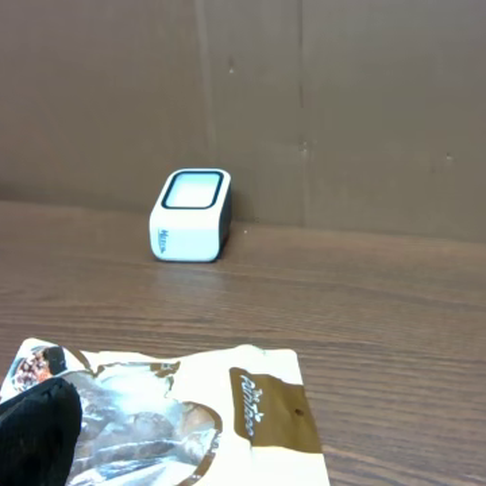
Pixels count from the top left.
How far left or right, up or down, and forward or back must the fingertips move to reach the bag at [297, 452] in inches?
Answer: I'd say 0 inches right, 7 inches down and 5 inches forward.
